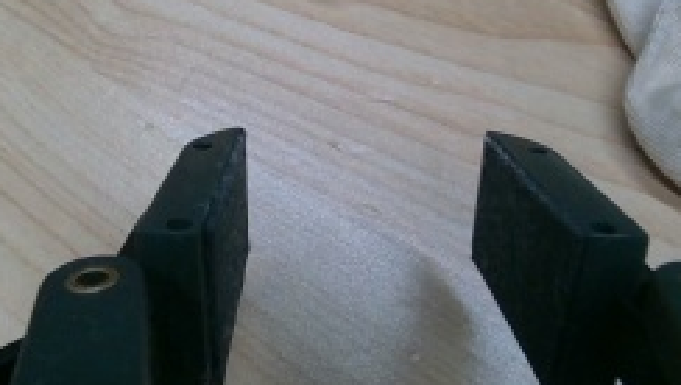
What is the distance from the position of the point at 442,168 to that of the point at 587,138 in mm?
35

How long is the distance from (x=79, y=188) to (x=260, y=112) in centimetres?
4.1

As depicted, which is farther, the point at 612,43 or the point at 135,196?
the point at 612,43

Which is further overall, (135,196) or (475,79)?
(475,79)

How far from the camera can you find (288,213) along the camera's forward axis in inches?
4.83

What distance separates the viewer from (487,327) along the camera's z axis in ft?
0.38

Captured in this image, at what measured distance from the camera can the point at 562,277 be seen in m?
0.07

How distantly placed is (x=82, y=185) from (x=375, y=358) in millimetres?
67

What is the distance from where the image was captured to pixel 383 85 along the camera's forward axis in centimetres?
14.0

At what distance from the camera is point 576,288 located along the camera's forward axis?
71mm

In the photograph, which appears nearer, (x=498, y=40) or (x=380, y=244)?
(x=380, y=244)

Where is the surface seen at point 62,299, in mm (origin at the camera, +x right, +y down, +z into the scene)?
(-29, 11, 62)

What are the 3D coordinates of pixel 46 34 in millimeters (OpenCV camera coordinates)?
(-70, -37, 139)

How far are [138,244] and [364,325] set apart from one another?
2.20 inches

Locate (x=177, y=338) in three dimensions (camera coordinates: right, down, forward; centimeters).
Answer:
(-1.9, 1.7, 7.2)

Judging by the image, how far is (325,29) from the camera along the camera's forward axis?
5.78 inches

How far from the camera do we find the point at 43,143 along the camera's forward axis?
0.410 feet

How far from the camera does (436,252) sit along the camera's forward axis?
12.1 centimetres

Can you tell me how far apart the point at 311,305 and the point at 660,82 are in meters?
0.09

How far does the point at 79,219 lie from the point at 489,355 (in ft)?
0.27

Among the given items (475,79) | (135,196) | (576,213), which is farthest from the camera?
(475,79)

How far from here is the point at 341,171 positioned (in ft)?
0.42

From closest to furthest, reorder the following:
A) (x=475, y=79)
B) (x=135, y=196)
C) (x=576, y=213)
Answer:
(x=576, y=213), (x=135, y=196), (x=475, y=79)
